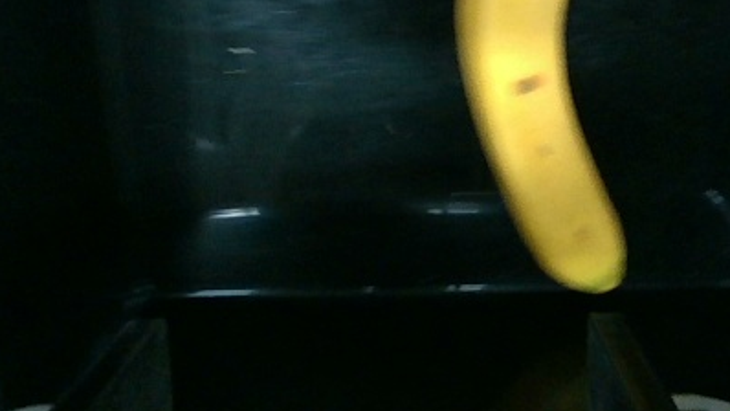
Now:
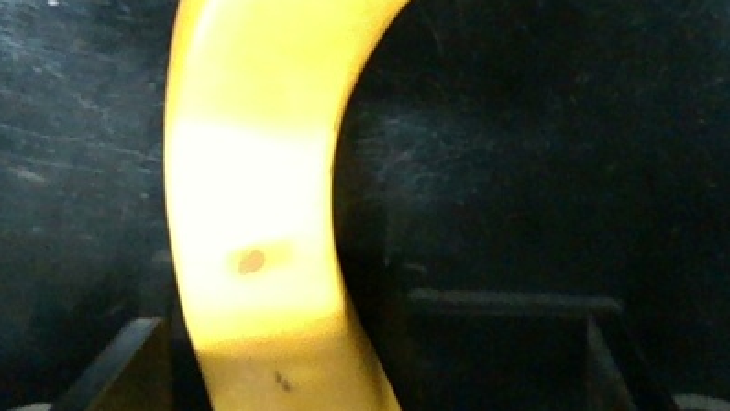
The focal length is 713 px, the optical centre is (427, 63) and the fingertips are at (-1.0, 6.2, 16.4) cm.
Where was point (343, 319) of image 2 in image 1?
[571, 117]
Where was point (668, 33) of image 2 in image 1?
out of view
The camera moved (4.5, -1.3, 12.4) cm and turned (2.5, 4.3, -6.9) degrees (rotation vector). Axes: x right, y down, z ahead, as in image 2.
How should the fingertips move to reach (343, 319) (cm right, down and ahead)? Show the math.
In image 1: (571, 117)
Lens distortion: small
With the camera's turn undone = (571, 117) rotated by (-2.5, -4.3, 6.9) degrees = (507, 161)
Disparity in x = 507 - 343 = 164 px
Pixels from centre = 507 - 427 = 80 px
Depth = (focal length · move right - pixels from centre · move ahead) / disparity = (713 · 4.5 - 80 · 12.4) / 164 = (3208.5 - 992) / 164 = 2216.5 / 164 = 13.5 cm
Right of the camera = (x - centre x) · depth / focal length = (343 - 427) · 13.5 / 713 = -1.6 cm
Down from the camera = (y - centre y) · depth / focal length = (319 - 63) · 13.5 / 713 = 4.8 cm
Offset = (right, down, depth) - fingertips = (-1.6, 4.8, 13.5) - (-1.0, 6.2, 16.4) = (-0.6, -1.4, -2.9) cm
Is that point where the fingertips would close? maybe
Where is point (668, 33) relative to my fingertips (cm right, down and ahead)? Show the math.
In image 1: out of view, so can't triangulate
Depth ≈ 16.2 cm
Right of the camera = (x - centre x) · depth / focal length = (668 - 427) · 16.2 / 713 = 5.5 cm
Down from the camera = (y - centre y) · depth / focal length = (33 - 63) · 16.2 / 713 = -0.7 cm
Offset = (right, down, depth) - fingertips = (5.5, -0.7, 16.2) - (-1.0, 6.2, 16.4) = (6.5, -6.9, -0.2) cm
Is that point where the fingertips would close? no
